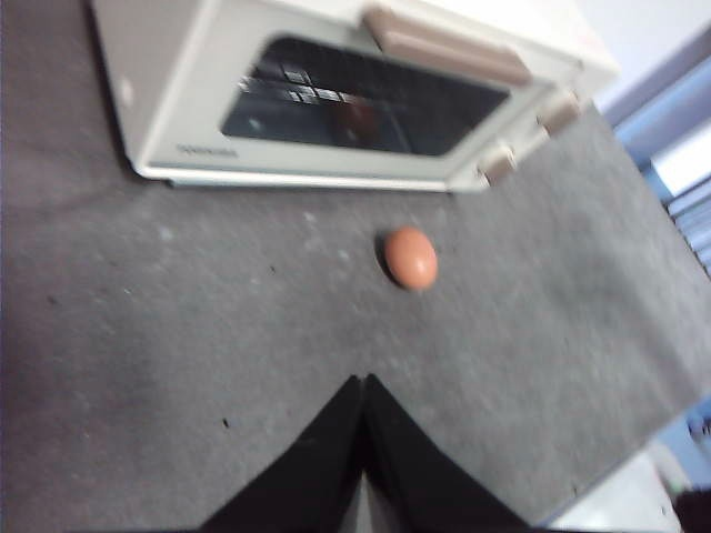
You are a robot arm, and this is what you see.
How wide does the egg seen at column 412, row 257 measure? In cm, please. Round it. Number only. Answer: 4
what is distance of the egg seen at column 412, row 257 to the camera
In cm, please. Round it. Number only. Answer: 44
